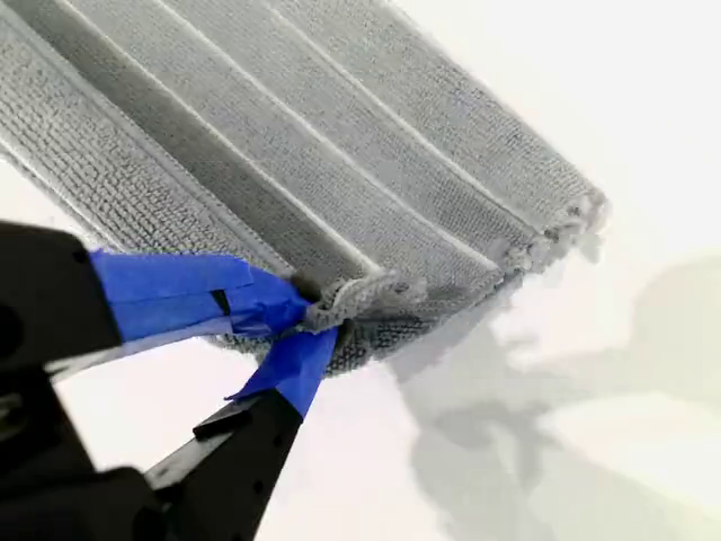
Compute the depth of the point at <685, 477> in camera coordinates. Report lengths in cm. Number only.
16.9
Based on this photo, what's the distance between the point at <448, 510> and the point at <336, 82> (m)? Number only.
0.176
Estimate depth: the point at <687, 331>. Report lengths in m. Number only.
0.160
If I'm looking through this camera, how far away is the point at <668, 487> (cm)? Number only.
17.2
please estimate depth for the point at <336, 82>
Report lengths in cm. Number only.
19.2
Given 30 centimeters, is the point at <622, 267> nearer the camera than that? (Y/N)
Y.
